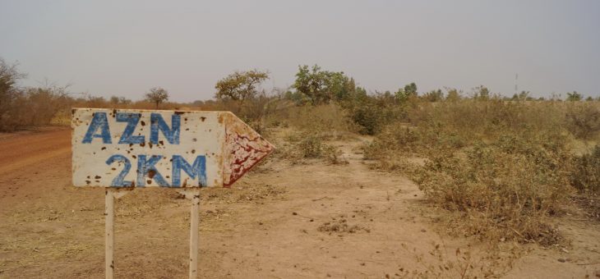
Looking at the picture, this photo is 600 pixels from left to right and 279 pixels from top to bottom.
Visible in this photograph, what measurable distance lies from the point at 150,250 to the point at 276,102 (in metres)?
12.3

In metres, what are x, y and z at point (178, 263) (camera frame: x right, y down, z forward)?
(-1.06, 1.09, 3.97)

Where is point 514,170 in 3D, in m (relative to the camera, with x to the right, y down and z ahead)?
(2.40, 0.34, 5.07)

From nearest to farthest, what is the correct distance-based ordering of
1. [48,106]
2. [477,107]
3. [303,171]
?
[303,171] → [477,107] → [48,106]

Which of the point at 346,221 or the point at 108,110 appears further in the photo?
the point at 346,221

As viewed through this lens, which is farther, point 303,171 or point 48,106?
point 48,106

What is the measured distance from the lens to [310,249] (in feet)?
14.4

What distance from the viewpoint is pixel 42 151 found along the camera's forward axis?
10.3 m

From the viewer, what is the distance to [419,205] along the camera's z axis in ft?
18.9

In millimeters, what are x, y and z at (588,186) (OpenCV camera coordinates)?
(3862, 634, 6086)

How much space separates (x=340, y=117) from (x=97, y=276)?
449 inches

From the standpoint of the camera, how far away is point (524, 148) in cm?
753

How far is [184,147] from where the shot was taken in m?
2.89

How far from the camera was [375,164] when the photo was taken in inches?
341

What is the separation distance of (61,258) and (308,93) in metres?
24.2

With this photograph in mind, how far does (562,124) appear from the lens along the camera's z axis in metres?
12.9

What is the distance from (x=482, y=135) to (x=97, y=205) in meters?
9.95

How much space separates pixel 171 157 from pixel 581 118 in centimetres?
1358

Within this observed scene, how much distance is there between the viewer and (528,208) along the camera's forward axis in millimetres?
5285

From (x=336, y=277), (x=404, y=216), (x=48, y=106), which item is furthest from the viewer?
(x=48, y=106)

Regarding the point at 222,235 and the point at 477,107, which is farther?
the point at 477,107

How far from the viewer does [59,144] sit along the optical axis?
38.5 feet

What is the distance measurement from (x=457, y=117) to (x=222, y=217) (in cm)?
1064
